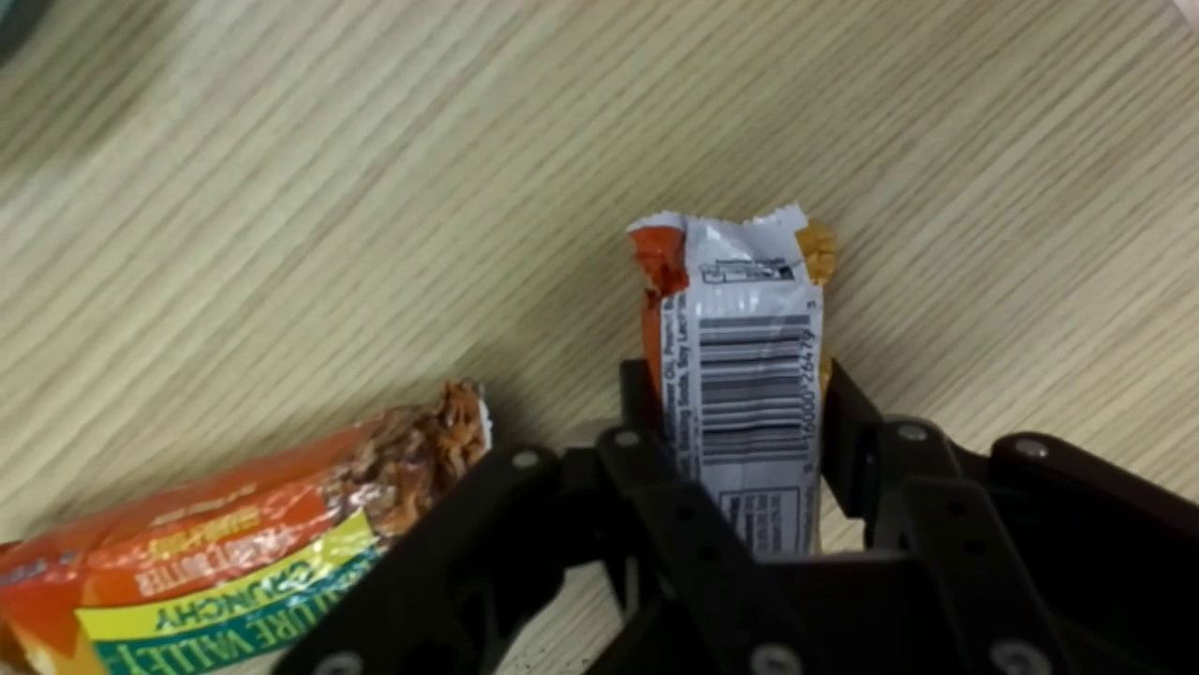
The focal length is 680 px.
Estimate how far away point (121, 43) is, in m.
0.15
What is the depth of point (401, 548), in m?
0.10
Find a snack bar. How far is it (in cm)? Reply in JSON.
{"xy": [741, 376], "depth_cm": 14.2}
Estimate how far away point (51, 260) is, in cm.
16.2
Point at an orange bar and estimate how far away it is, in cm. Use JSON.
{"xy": [217, 562], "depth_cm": 14.6}
